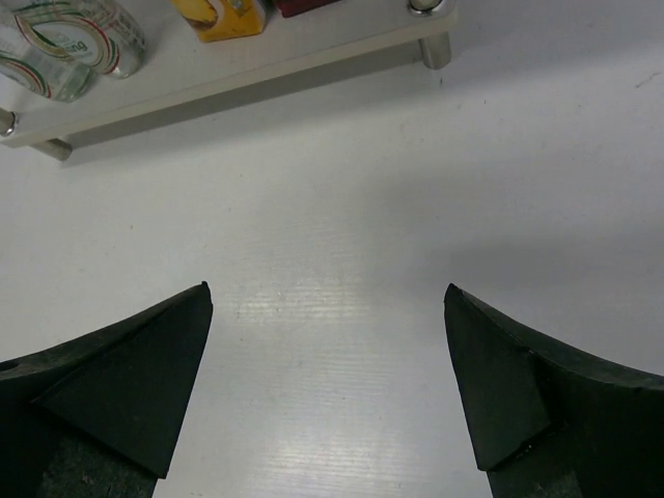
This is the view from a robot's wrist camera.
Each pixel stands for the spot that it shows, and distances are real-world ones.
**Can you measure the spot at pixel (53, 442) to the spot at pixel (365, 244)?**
The spot at pixel (53, 442) and the spot at pixel (365, 244) sit about 28.2 centimetres from each other.

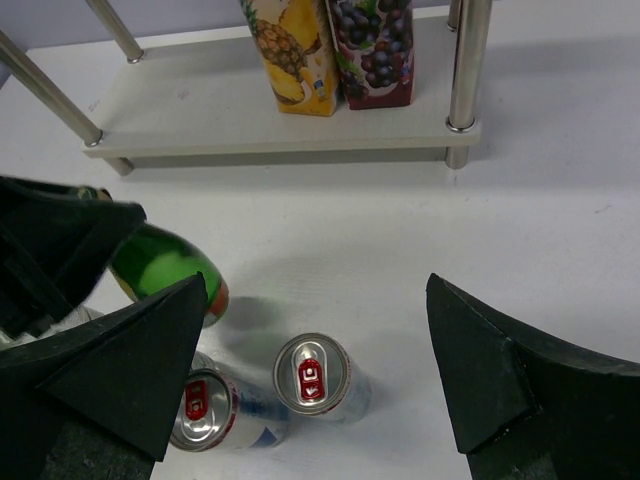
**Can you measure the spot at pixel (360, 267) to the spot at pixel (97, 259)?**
The spot at pixel (360, 267) and the spot at pixel (97, 259) sit about 25.7 centimetres from each other.

